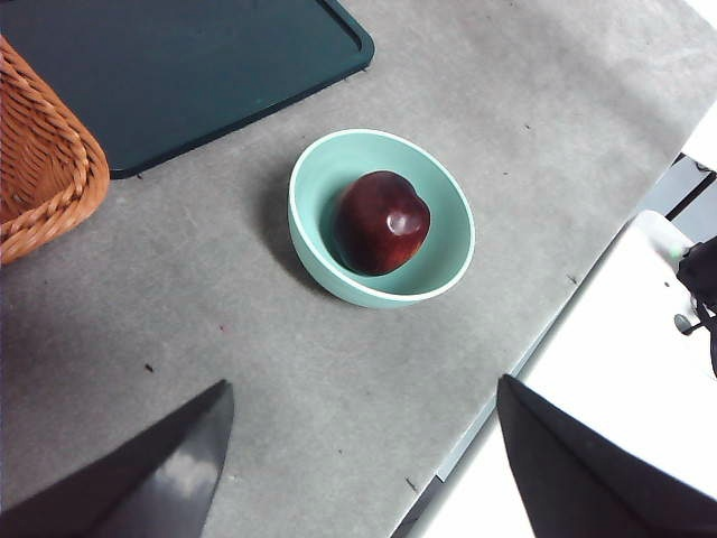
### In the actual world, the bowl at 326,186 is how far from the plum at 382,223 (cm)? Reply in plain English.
It comes to 6.5cm.

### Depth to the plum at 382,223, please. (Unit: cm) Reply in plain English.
The camera is 30.7cm from the plum at 382,223.

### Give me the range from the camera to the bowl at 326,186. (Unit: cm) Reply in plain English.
Around 35.1cm.

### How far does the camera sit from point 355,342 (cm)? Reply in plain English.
Roughly 32.2cm.

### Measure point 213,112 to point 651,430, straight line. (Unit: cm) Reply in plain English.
roughly 38.8cm

